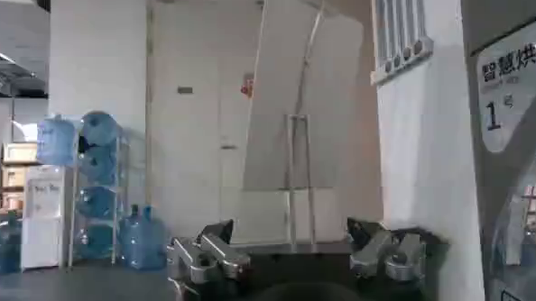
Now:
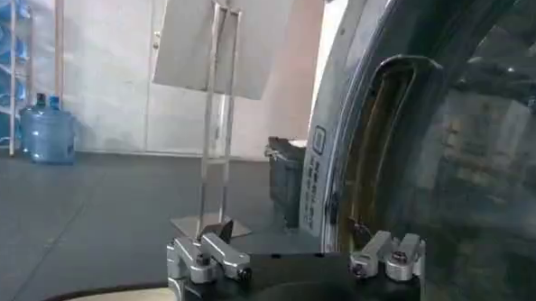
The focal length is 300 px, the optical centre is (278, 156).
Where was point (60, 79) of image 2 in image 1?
[149, 191]
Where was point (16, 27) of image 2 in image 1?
[119, 154]
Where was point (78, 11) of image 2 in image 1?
[162, 131]
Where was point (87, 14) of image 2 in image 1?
[168, 133]
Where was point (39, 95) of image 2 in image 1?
[133, 207]
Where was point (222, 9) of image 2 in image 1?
[293, 118]
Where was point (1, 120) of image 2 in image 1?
[107, 233]
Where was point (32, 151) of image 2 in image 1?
[130, 258]
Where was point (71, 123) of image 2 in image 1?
[161, 229]
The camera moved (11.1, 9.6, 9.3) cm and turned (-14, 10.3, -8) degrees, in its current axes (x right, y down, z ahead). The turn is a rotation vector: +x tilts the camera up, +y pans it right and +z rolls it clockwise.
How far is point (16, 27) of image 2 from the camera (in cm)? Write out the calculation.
Match in image 1: (119, 154)
Lens distortion: small
With the camera's turn undone = (119, 154) rotated by (14, -10.3, 8) degrees = (40, 43)
Parallax in x = 40 - 16 = 24 px
Pixels from centre = 40 - 278 = -238 px
Depth = (focal length * move right - pixels from centre * move ahead) / parallax = (300 * 11.1 - (-238) * 9.3) / 24 = (3330 - (-2213.4)) / 24 = 5543.4 / 24 = 231.0 cm
